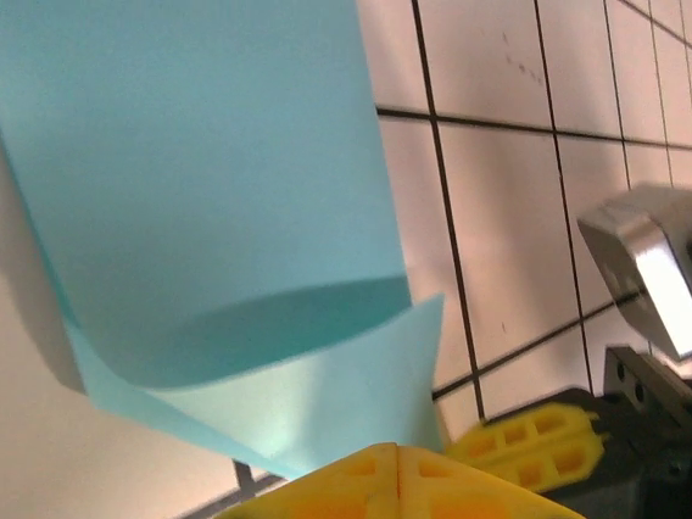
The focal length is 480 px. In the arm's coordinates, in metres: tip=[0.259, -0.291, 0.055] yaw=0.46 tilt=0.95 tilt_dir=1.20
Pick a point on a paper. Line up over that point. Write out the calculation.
Paper: pixel (205, 183)
Spot straight below the gripper: (271, 441)
Error right in the picture ≈ -0.021 m
Error up in the picture ≈ 0.064 m
Picture right, in the arm's axes = (cos(yaw), sin(yaw)) = (cos(0.46), sin(0.46)) = (0.896, 0.444)
Picture up, in the arm's axes = (-sin(yaw), cos(yaw)) = (-0.444, 0.896)
Move = error right × picture right + error up × picture up = -0.021 × (0.896, 0.444) + 0.064 × (-0.444, 0.896) = (-0.047, 0.048) m
Target = tip + move = (0.259, -0.291) + (-0.047, 0.048) = (0.212, -0.243) m
Length of the move = √((-0.047)² + 0.048²) = 0.067 m
Lined up already (within 0.02 m)? 0.067 ≥ 0.02, so no
